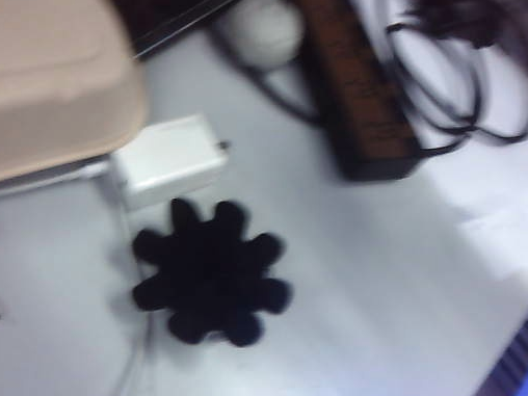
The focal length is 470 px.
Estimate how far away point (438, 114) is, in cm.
46.8
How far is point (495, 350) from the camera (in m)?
0.371
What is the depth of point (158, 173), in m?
0.292
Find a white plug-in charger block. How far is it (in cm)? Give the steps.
Position in the image: (174, 158)
Endpoints: (118, 178), (216, 140)
Span in pixels = √((216 − 118)² + (178 − 140)²) = 105 px
Real span ≈ 7.1 cm
Distance from the camera = focal length × real span ÷ span in pixels = 470 × 7.1 ÷ 105 = 31.8 cm
